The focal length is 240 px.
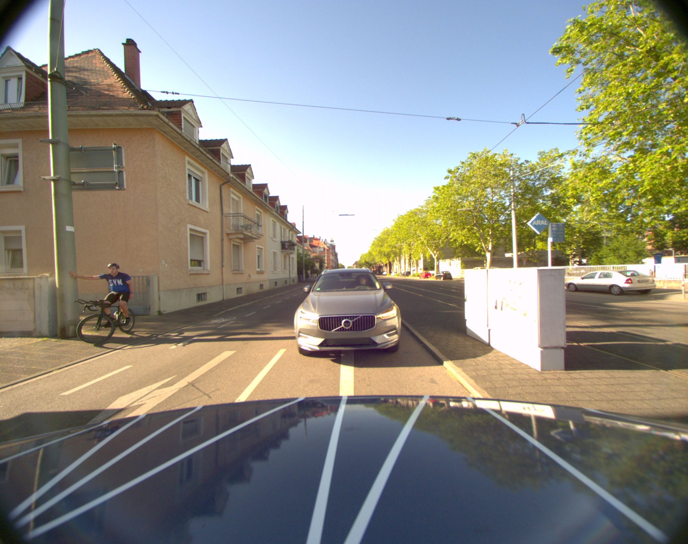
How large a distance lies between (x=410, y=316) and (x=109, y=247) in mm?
11530

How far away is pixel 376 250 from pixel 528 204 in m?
51.0

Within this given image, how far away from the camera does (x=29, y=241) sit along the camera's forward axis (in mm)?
9233

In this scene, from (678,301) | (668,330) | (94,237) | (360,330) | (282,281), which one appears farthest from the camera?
(282,281)

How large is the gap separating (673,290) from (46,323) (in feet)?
90.0

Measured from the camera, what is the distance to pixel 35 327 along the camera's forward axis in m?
5.78

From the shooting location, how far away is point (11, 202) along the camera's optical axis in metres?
9.19

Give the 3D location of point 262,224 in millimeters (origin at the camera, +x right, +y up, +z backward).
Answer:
(-7182, 4329, -20859)

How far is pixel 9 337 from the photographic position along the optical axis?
19.0ft

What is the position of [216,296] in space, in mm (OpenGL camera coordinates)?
(-7052, -1165, -13283)

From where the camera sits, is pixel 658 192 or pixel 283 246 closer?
pixel 658 192

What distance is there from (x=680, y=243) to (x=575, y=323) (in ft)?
197

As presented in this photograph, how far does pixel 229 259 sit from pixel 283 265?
12.3 metres

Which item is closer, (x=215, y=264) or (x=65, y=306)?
(x=65, y=306)

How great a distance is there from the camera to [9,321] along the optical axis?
228 inches

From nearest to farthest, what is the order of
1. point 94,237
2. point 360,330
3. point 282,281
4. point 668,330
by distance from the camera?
point 360,330, point 668,330, point 94,237, point 282,281

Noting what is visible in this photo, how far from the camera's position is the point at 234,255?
16.0 m

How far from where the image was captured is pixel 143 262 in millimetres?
9216

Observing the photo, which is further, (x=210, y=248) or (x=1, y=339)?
(x=210, y=248)

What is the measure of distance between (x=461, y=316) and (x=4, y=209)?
1728cm

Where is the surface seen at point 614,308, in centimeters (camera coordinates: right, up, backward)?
(977, -122, -877)

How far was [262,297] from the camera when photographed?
16.4 metres

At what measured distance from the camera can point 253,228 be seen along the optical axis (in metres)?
17.5
